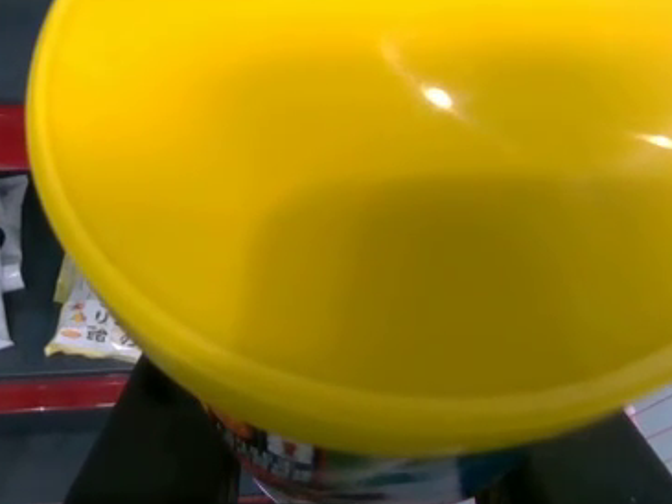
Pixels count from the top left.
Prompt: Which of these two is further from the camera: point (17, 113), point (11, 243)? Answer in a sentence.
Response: Of point (17, 113) and point (11, 243), the one with the larger depth is point (11, 243).

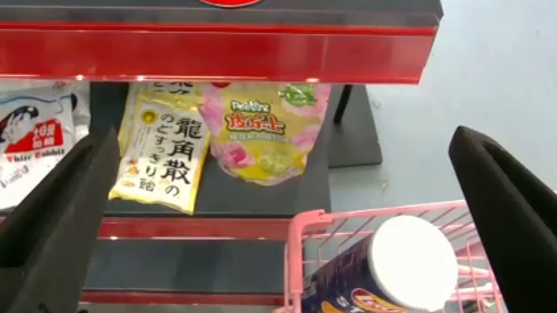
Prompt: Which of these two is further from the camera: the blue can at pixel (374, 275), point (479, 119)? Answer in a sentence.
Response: Of the blue can at pixel (374, 275) and point (479, 119), the one with the larger depth is point (479, 119).

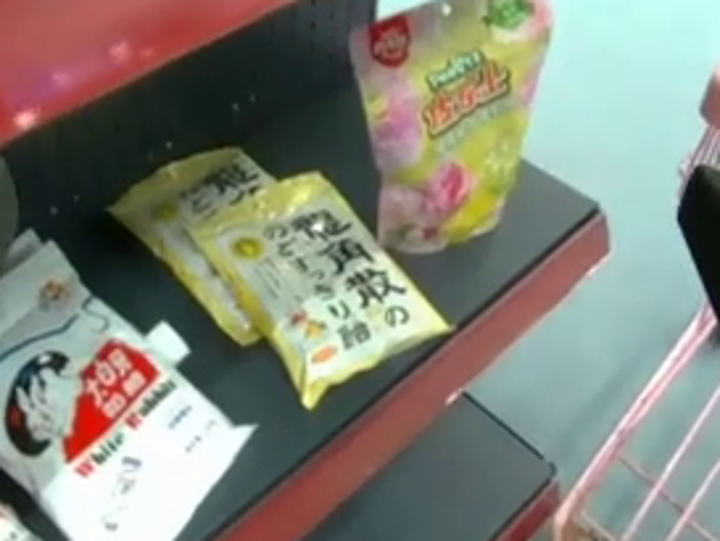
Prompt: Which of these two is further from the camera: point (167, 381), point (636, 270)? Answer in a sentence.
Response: Of point (167, 381) and point (636, 270), the one with the larger depth is point (636, 270).

